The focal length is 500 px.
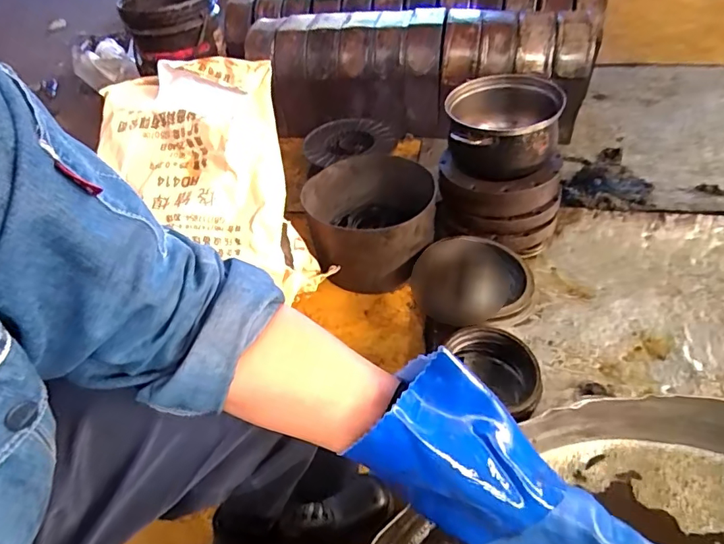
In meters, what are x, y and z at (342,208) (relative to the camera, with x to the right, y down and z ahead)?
(-0.043, -0.139, 1.084)

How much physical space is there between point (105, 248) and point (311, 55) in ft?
4.043

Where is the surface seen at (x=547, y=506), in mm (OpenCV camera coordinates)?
(111, 141, 300)

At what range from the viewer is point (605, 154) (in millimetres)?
1251

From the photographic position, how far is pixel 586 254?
100.8 cm

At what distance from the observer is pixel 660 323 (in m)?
0.904

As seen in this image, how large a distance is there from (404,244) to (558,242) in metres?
0.347

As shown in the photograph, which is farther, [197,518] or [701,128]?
[701,128]

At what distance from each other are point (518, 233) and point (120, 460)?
792 millimetres

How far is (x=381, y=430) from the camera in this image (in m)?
0.305

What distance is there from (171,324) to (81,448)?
0.165 meters

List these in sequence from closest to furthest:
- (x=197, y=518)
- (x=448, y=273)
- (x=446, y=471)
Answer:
(x=446, y=471) → (x=197, y=518) → (x=448, y=273)

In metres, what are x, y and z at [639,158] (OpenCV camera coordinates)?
(0.714, -0.292, 1.286)

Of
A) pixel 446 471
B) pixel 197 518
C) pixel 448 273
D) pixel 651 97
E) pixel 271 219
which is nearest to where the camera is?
pixel 446 471

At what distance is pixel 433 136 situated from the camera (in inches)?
52.54

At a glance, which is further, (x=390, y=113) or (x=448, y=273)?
(x=390, y=113)

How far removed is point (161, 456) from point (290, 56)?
1.231 m

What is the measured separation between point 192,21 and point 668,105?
4.761ft

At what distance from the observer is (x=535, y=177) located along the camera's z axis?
94.2 centimetres

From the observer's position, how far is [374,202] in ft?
3.500

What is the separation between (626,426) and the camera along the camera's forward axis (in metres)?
0.453

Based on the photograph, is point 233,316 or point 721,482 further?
point 721,482

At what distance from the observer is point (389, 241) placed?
895 millimetres
